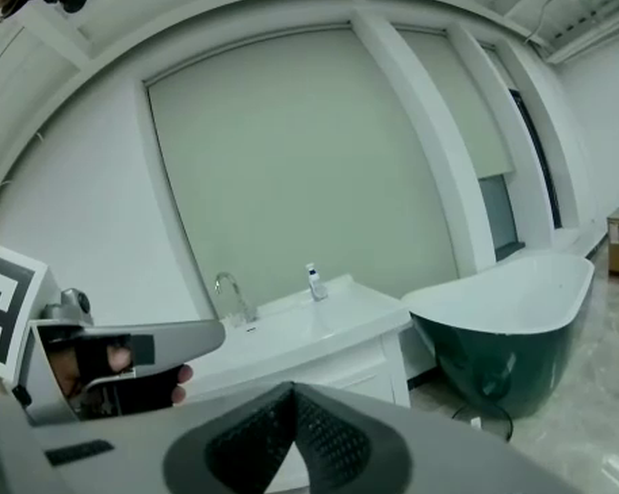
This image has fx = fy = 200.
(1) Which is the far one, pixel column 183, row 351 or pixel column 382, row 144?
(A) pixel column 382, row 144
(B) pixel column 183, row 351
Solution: A
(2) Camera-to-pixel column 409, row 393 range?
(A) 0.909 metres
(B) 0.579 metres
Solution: A
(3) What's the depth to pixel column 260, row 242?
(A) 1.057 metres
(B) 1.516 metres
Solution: A
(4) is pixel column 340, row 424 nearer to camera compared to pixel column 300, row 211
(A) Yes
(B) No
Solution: A
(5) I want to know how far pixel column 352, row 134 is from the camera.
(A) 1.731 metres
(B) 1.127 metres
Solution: B
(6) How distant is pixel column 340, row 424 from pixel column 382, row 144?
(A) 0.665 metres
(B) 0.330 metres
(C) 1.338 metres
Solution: C
